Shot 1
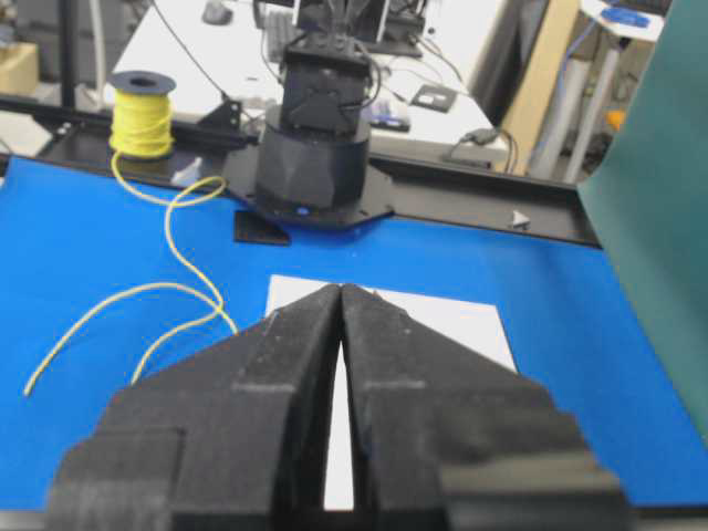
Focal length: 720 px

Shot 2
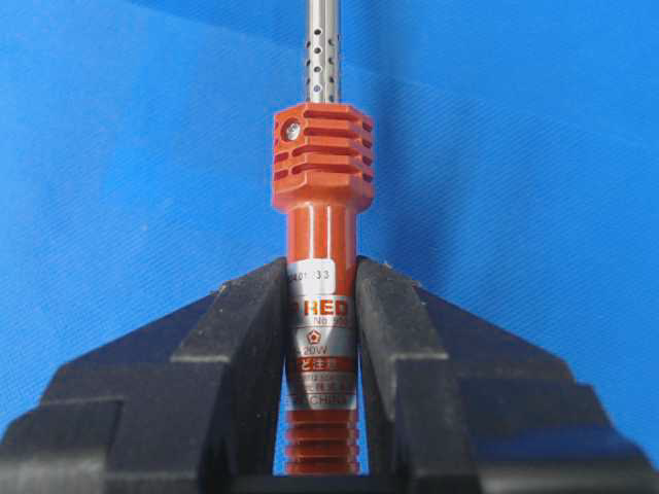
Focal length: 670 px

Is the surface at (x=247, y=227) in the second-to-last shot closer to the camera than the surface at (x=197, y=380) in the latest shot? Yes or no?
No.
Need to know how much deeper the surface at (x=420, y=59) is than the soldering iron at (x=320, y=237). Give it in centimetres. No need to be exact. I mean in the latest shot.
4
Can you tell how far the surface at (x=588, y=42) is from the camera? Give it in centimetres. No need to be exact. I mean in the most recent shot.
19
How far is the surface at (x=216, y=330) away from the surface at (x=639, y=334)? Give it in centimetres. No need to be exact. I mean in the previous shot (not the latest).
42
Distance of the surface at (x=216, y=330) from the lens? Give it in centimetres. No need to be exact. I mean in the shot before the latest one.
61
